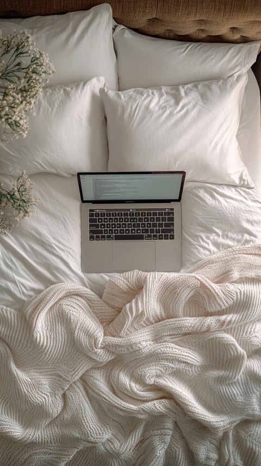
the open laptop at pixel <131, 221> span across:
35 centimetres
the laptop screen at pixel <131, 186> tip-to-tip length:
32 centimetres
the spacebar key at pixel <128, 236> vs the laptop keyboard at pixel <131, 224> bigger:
the laptop keyboard
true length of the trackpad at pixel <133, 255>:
13 centimetres
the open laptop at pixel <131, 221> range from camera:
179 centimetres
